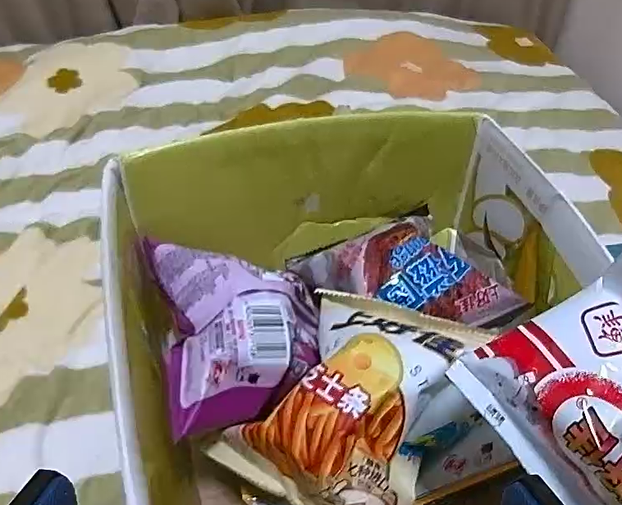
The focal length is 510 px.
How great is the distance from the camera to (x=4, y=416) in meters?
0.453

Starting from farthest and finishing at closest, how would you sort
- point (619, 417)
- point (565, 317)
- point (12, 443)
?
point (12, 443) > point (565, 317) > point (619, 417)

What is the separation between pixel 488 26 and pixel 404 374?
1357 millimetres

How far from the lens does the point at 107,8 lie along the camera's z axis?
106.9 centimetres

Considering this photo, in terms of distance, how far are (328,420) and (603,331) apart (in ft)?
0.372

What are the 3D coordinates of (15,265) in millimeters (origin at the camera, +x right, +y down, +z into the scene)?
(-385, 3, 584)

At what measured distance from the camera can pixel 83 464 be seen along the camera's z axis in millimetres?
431

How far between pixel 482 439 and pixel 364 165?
19.5 centimetres

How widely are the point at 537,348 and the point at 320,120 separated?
0.191m

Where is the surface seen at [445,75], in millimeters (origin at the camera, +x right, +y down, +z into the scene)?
(288, -389, 1023)

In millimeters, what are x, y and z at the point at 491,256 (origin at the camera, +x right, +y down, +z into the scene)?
(129, -1, 350)

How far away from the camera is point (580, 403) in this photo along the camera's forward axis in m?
0.152

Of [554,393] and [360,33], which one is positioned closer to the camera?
[554,393]

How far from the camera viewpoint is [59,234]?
626 mm

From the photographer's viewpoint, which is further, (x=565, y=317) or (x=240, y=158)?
(x=240, y=158)

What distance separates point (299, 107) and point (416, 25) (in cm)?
53.3

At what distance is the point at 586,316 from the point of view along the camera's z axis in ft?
0.581

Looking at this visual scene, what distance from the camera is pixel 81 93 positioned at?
2.731 ft

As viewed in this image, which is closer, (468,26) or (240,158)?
(240,158)

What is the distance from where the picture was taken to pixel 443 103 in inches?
36.98

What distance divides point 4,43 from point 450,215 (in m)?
1.240

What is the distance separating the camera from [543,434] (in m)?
0.155

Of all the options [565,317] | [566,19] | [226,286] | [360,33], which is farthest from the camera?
[566,19]
